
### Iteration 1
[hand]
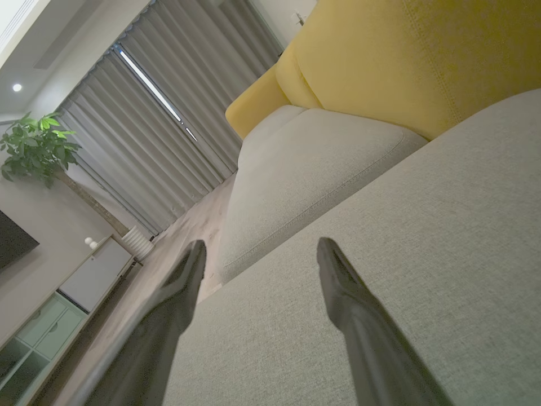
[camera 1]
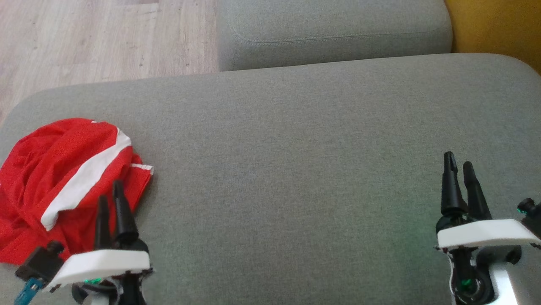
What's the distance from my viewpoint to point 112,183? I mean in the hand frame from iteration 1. 375 cm.

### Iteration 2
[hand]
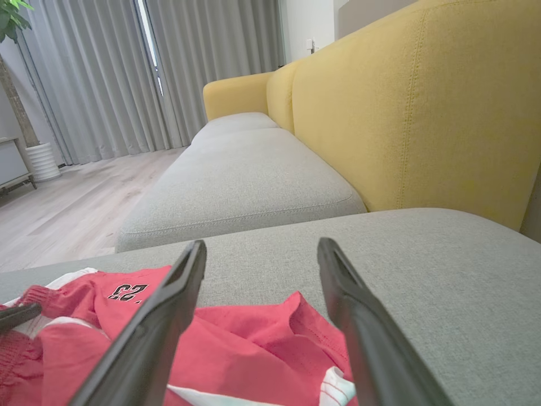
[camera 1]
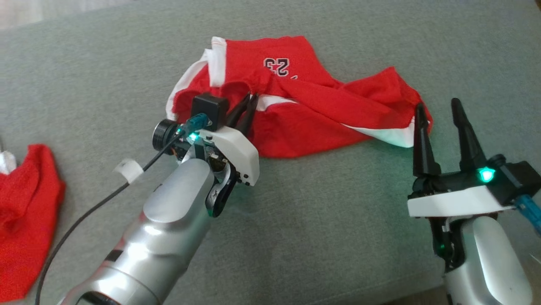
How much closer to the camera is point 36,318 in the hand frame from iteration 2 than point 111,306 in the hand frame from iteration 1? 232 cm.
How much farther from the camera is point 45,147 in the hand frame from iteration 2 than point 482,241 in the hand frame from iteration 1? 250 cm.
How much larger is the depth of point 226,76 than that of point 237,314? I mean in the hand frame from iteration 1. 306 cm.
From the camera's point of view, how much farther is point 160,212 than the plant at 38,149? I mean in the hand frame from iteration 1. 118 cm.
